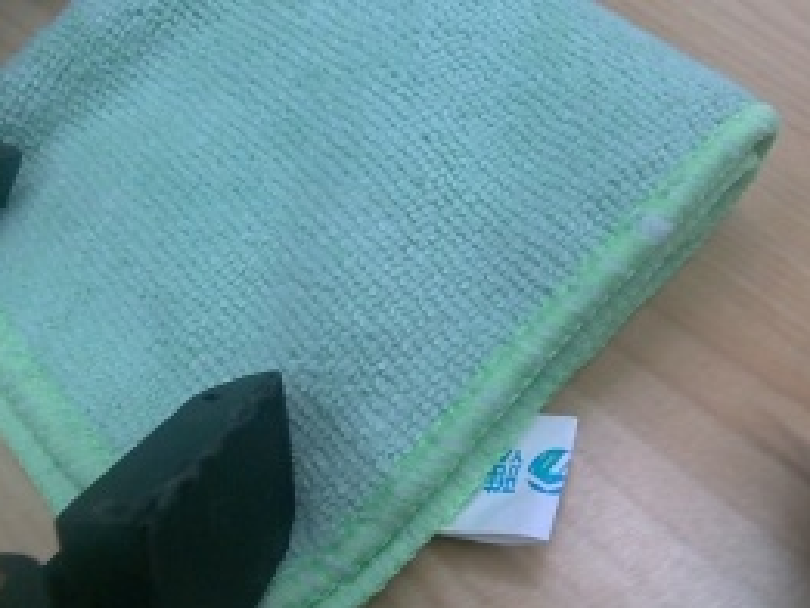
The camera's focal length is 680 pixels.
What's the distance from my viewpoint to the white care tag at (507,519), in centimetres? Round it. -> Approximately 10 centimetres
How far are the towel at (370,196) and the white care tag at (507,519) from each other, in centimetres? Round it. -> Approximately 5 centimetres
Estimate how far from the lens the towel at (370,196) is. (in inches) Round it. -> Approximately 4 inches
